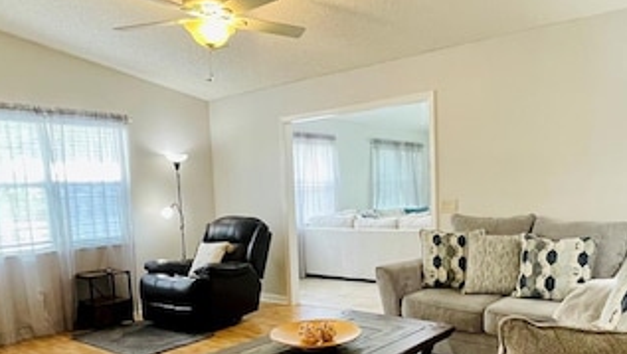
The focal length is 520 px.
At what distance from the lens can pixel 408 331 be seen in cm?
245

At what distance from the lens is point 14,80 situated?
4830mm

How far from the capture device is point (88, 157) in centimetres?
520

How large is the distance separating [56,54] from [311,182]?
3.90 metres

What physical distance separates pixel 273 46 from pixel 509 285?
9.09 feet

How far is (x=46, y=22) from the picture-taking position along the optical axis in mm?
4510

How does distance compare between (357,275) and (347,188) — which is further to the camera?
(347,188)

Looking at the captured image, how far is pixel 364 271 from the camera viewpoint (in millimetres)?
6576

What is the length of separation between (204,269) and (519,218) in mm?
2707

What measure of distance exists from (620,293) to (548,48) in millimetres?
2475

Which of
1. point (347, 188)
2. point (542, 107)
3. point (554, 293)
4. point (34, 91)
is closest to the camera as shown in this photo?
point (554, 293)

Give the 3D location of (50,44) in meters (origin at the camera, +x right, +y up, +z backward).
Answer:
(-2.29, 1.13, -4.98)

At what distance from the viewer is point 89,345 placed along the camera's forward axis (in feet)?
14.2

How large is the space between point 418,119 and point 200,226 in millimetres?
4768

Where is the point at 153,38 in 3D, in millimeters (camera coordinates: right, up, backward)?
(-1294, 1106, -4590)

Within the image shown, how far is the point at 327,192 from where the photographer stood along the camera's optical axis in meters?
8.26

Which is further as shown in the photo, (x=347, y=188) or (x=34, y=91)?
(x=347, y=188)

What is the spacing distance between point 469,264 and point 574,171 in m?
1.06

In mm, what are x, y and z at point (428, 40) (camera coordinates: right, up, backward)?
(931, 1052, -4199)

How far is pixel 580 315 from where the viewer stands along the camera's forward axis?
2.10m

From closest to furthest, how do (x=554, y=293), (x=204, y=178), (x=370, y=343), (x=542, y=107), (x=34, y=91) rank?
1. (x=370, y=343)
2. (x=554, y=293)
3. (x=542, y=107)
4. (x=34, y=91)
5. (x=204, y=178)

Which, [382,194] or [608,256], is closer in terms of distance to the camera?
[608,256]

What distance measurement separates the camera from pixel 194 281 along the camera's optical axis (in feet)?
14.7
